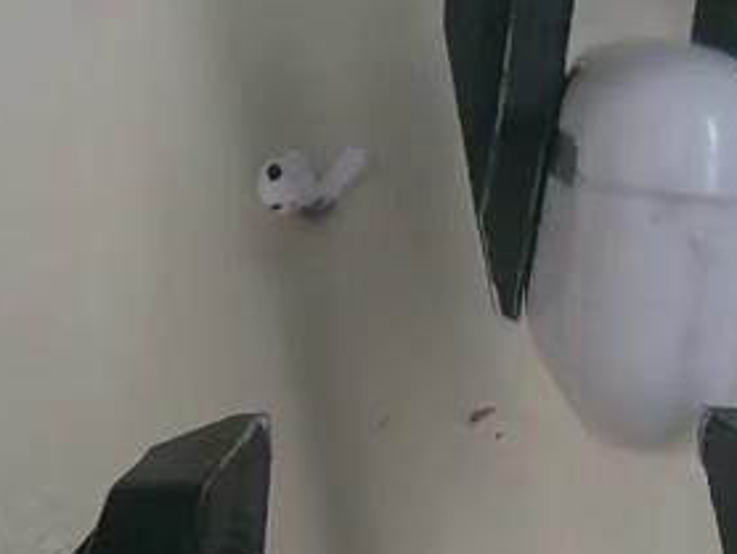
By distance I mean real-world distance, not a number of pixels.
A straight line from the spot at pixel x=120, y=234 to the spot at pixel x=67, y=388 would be 4.1 cm long.
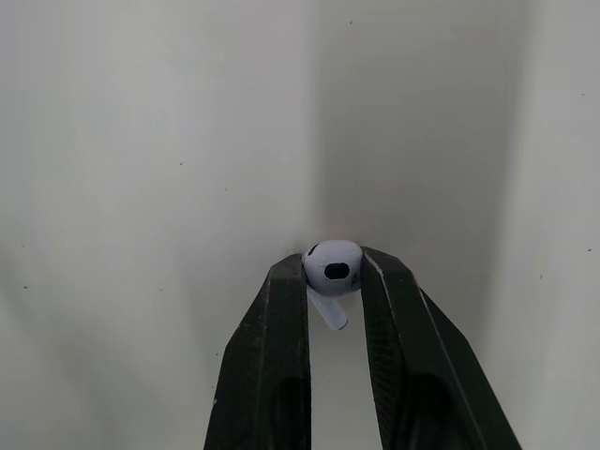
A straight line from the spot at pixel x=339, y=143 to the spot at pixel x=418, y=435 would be 6.4 cm long.
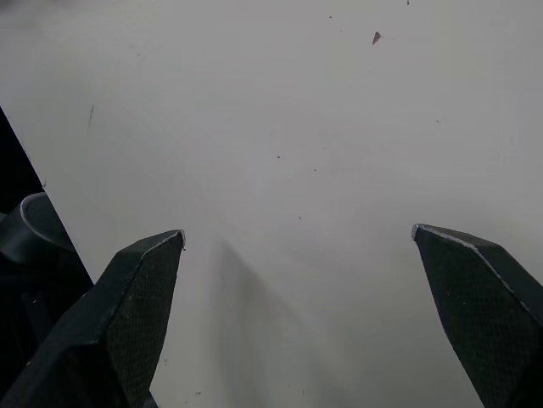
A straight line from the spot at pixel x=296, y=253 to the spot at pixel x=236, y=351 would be 4.1 cm long.
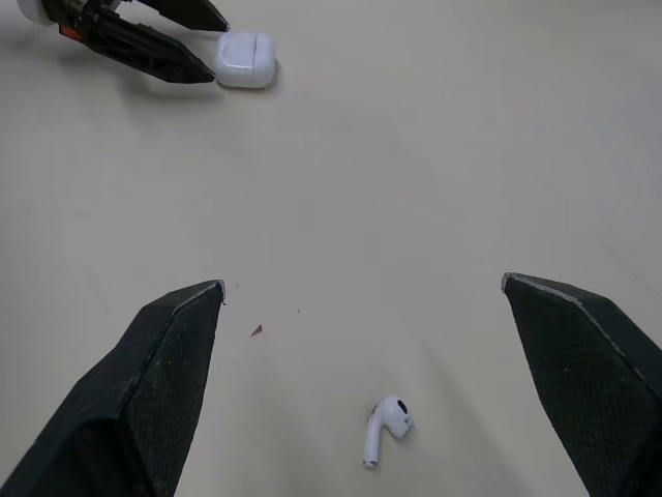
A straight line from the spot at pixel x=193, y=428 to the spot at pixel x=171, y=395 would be 1.7 cm long.
